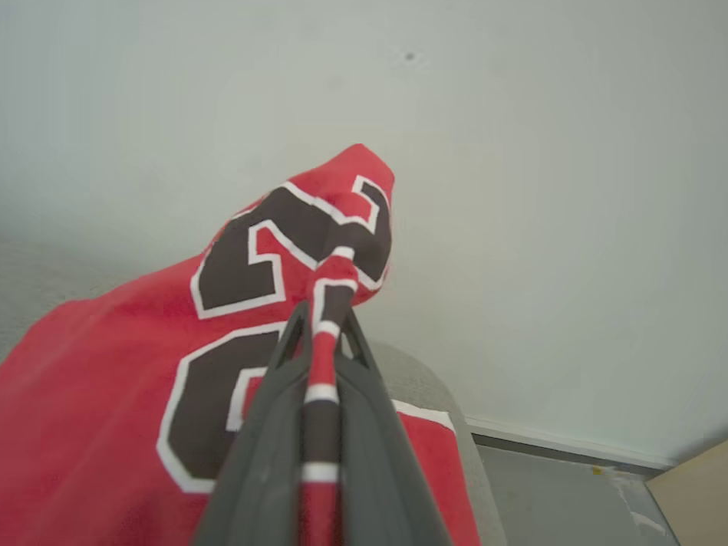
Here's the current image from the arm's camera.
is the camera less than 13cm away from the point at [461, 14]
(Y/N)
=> N
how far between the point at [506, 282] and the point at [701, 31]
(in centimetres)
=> 28.0
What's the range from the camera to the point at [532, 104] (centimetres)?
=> 36.4
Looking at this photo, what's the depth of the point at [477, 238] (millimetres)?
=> 437
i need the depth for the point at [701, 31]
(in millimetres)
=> 334
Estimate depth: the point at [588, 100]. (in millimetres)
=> 363
